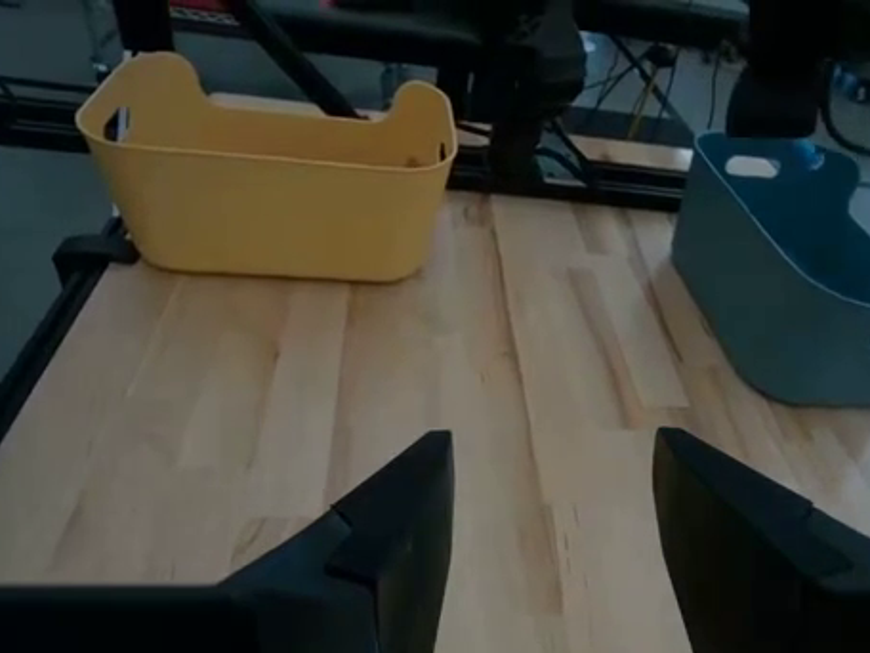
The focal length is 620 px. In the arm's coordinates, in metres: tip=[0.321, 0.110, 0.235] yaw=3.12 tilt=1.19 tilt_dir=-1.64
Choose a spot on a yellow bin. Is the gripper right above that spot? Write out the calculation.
Yellow bin: at (277, 182)
Going straight down, the gripper lands: below the image
Offset right in the image ≈ -0.143 m
Offset up in the image ≈ 0.342 m
Image right, in the arm's axes = (cos(yaw), sin(yaw)) = (cos(3.12), sin(3.12)) = (-1.000, 0.022)
Image up, in the arm's axes = (-sin(yaw), cos(yaw)) = (-0.022, -1.000)
Move = offset right * image right + offset up * image up = -0.143 * (-1.000, 0.022) + 0.342 * (-0.022, -1.000) = (0.135, -0.345) m
Goal = tip + move = (0.321, 0.110) + (0.135, -0.345) = (0.456, -0.235) m
Length of the move = sqrt(0.135^2 + (-0.345)^2) = 0.370 m
Lined up (within 0.02 m)? 0.370 >= 0.02, so no
